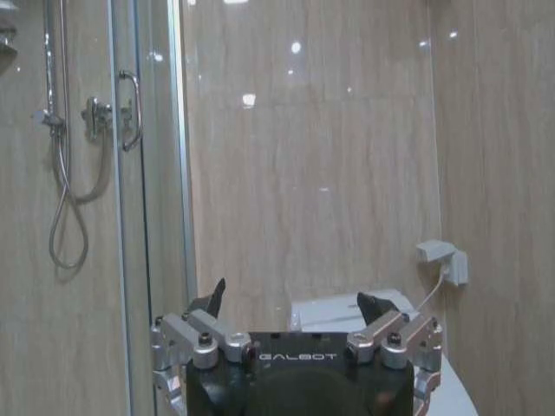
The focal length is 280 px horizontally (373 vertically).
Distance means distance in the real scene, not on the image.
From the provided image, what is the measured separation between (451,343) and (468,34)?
92.4 cm

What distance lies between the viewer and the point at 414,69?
121.6cm

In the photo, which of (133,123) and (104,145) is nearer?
(133,123)

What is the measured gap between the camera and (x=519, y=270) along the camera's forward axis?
0.85 metres

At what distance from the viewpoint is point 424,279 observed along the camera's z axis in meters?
1.18

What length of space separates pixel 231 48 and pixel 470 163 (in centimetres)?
101.0

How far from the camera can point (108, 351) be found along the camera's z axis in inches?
43.38

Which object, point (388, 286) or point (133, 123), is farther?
point (388, 286)

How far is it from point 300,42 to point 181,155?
0.62 m

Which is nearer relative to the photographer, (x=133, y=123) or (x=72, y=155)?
(x=133, y=123)

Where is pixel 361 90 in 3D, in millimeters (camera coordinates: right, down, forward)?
(357, -385, 1208)

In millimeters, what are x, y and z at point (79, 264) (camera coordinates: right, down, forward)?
(-794, 166, 1121)

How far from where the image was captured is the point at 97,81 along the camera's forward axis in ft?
3.71

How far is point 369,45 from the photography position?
1.21m

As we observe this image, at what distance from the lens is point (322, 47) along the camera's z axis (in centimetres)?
120.6

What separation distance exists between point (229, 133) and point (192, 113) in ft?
0.54

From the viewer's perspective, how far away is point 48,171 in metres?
1.13

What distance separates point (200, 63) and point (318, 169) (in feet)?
1.98

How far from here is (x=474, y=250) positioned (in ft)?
3.39

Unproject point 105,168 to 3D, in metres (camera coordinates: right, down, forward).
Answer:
(-0.700, -0.125, 1.138)

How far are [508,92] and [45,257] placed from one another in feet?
5.61
